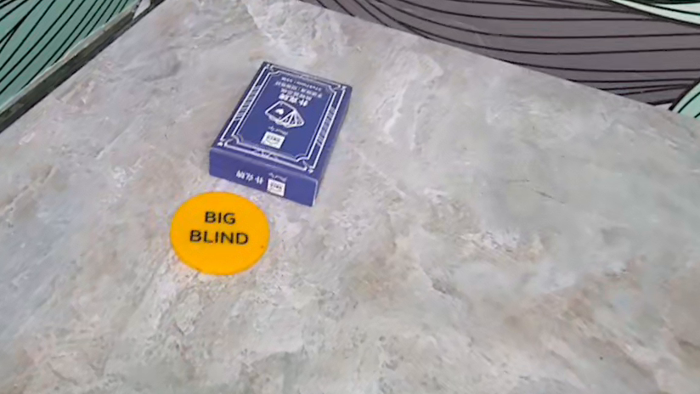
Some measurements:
Query: How much is the width of the blue box?
Result: 5.7 cm
